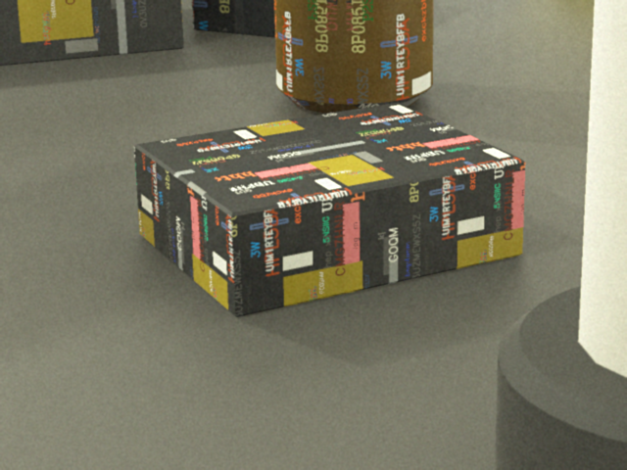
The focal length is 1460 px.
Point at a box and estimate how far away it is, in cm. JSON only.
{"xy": [327, 205], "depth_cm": 38.9}
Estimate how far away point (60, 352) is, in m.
0.369
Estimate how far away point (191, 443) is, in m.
0.323
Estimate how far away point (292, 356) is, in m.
0.364
